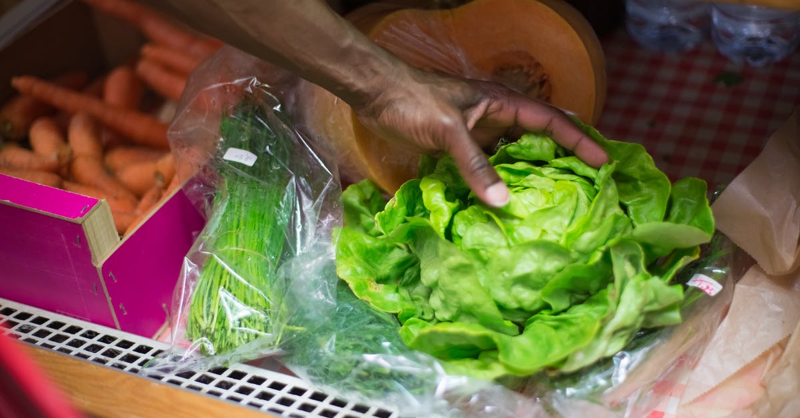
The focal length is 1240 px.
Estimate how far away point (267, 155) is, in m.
0.93
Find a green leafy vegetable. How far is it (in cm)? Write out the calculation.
Position in the image: (527, 258)
Opposite edges: (339, 274), (709, 239)
Apparent size = √((709 − 339)² + (274 − 239)²) = 372 px
Actual size ≈ 24.0 cm
Depth = focal length × actual size / apparent size = 1240 × 24.0 / 372 = 80.0 cm
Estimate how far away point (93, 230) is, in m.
0.85
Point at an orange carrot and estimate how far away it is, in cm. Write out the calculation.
Position in the image: (97, 110)
Opposite edges: (11, 79), (168, 142)
Apparent size = √((168 − 11)² + (142 − 79)²) = 169 px
Actual size ≈ 14.8 cm
Depth = focal length × actual size / apparent size = 1240 × 14.8 / 169 = 108.6 cm
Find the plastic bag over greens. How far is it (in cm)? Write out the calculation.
Position in the image: (241, 211)
Opposite edges: (227, 362), (253, 59)
Apparent size = √((253 − 227)² + (362 − 59)²) = 304 px
Actual size ≈ 22.4 cm
Depth = focal length × actual size / apparent size = 1240 × 22.4 / 304 = 91.4 cm
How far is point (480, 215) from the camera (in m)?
0.81
